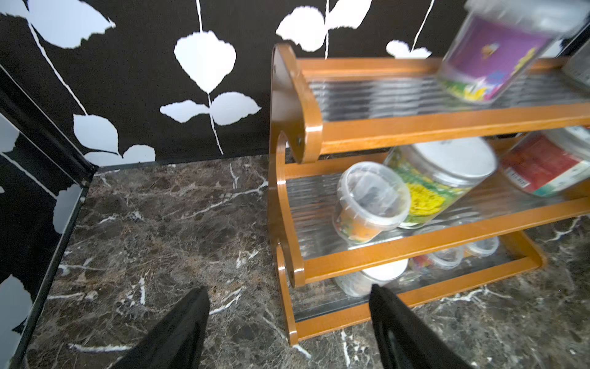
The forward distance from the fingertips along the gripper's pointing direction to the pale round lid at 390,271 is 0.12 m.
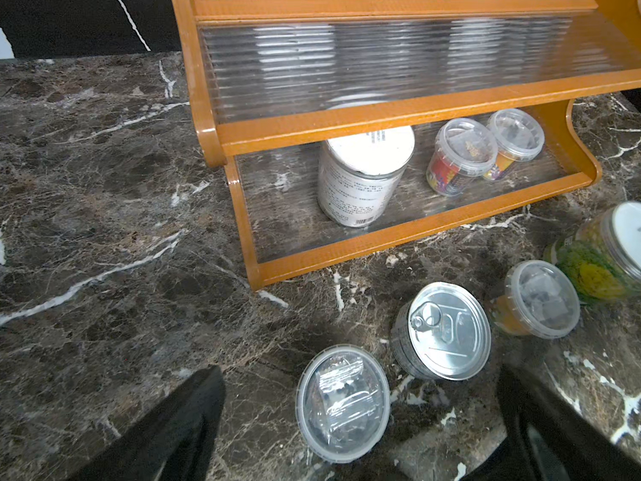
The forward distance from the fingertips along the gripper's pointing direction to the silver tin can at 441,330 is 0.12 m.
